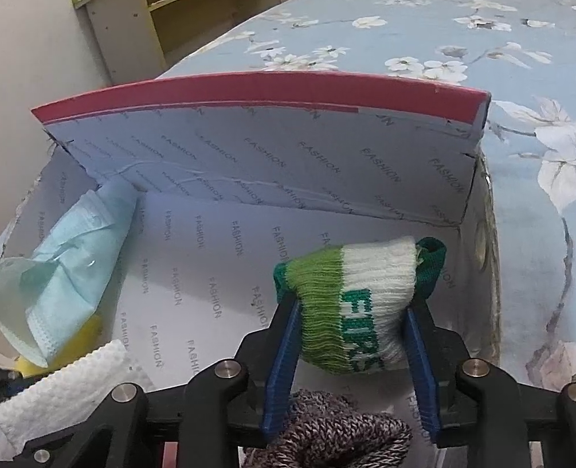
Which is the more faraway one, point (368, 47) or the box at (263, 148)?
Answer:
Point (368, 47) is further.
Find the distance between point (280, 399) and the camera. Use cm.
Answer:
8.0 centimeters from the camera.
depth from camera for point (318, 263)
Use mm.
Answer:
Approximately 123 millimeters.
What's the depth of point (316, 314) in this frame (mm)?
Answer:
It's about 116 millimeters away.
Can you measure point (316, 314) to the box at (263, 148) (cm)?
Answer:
7.9 centimeters
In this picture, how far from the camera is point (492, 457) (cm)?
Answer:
Its depth is about 4.7 centimeters.
